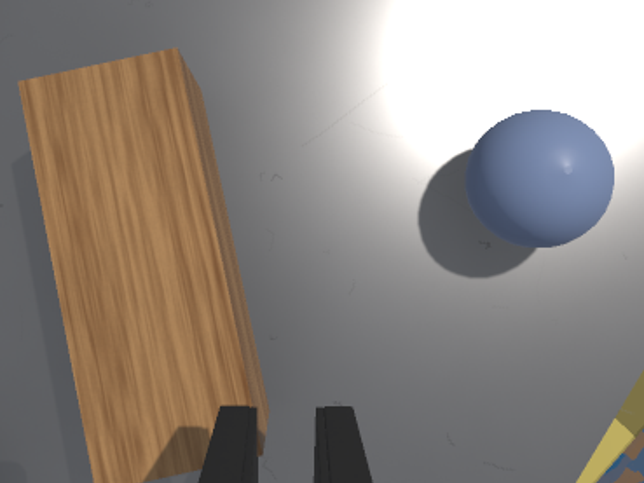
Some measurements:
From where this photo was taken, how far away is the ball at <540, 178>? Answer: 15cm
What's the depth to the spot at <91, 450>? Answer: 15cm
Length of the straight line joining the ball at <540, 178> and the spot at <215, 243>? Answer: 8cm
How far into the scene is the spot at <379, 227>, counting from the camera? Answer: 19cm
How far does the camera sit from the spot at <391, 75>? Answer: 19cm
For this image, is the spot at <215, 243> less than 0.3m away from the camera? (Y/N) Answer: Y
